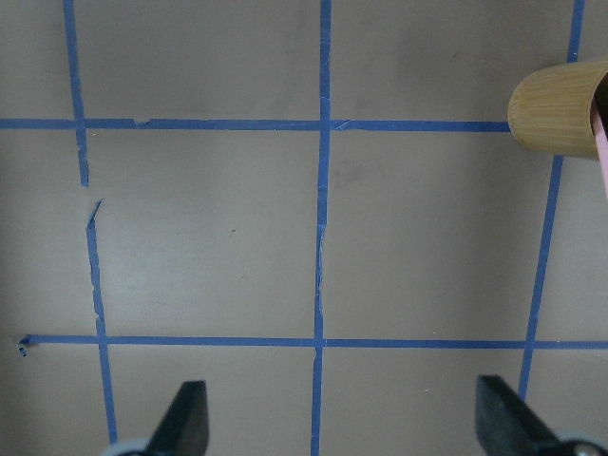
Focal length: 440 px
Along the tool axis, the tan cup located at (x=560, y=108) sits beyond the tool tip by 20.1 cm.
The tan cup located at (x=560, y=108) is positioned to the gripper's right.
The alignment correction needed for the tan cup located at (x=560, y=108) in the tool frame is 18.7 cm to the right and 13.0 cm up.
